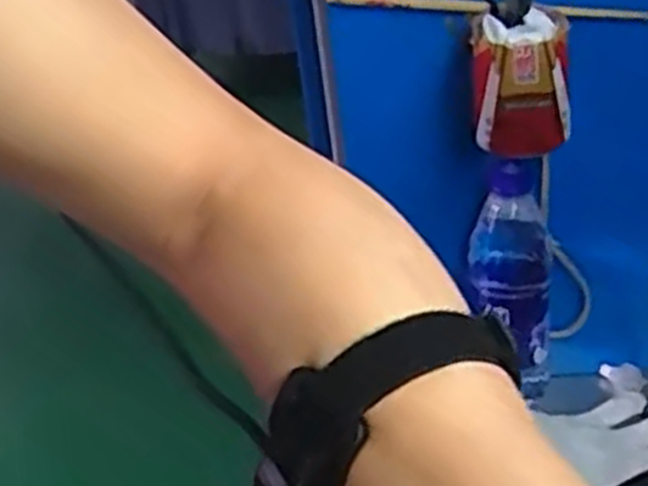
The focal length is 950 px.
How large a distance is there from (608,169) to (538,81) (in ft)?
0.626

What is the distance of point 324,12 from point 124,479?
1.089 feet

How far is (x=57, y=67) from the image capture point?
10.88 inches

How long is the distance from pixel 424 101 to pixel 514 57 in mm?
108

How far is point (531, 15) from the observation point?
619mm

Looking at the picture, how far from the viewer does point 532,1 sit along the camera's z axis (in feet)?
2.060

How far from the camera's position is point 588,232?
0.780 meters

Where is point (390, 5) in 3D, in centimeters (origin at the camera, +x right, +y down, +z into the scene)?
(4.6, -16.5, 64.7)

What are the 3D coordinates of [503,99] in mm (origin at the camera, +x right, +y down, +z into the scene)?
(117, -94, 603)

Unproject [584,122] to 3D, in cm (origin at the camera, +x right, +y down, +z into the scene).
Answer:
(21.4, -9.9, 75.5)

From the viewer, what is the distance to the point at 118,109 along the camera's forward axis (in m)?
0.294

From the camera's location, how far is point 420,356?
0.291 meters

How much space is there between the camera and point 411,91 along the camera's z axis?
0.682 metres

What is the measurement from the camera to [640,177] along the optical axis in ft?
2.434

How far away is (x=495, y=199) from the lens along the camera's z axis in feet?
2.218
